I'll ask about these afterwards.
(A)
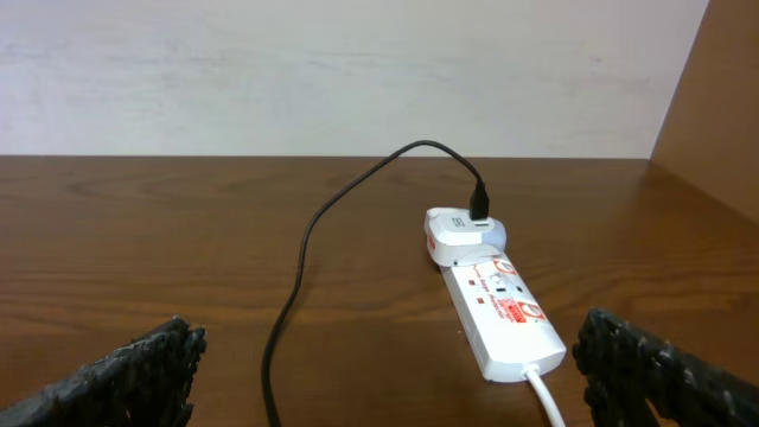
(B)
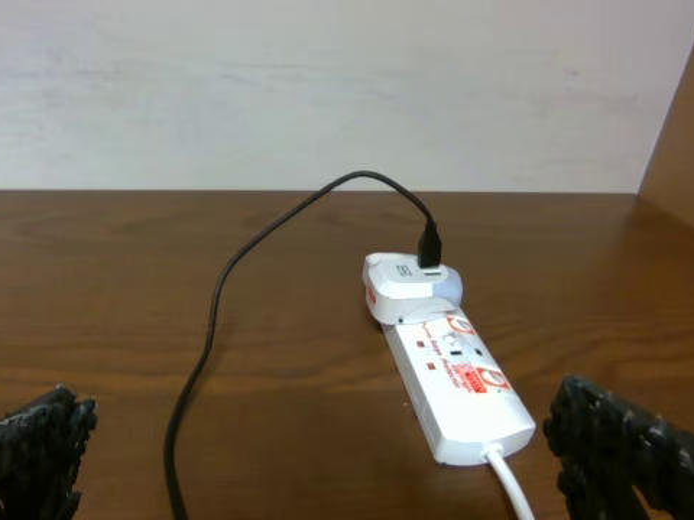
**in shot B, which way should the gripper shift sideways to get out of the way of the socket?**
left

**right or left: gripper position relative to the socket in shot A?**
left

